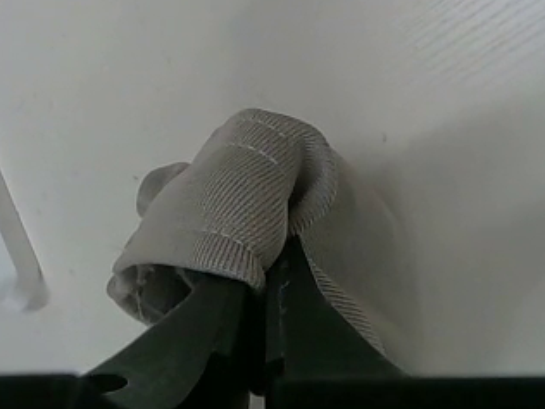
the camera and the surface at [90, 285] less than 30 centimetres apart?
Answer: no
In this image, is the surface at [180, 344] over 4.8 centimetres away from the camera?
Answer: yes
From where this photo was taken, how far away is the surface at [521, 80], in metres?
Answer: around 0.294 metres
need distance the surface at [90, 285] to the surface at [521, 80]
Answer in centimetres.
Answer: around 28.8 centimetres
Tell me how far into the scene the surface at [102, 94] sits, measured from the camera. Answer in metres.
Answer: around 0.401 metres
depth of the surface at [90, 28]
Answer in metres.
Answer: around 0.394 metres
